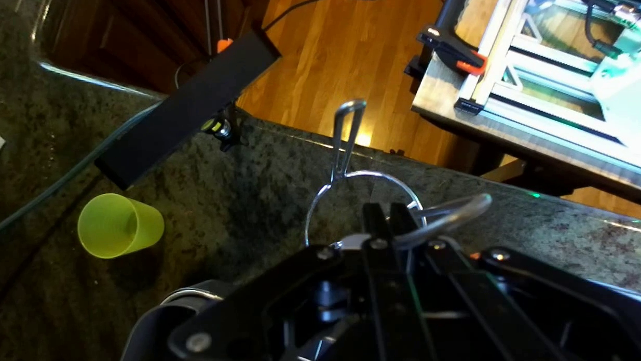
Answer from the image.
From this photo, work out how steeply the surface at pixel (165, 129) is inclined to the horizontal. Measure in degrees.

about 21 degrees

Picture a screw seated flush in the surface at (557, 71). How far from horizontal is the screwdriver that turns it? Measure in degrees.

about 83 degrees

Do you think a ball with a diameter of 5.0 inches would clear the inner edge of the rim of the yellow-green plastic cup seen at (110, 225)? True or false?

false

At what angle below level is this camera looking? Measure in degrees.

about 80 degrees

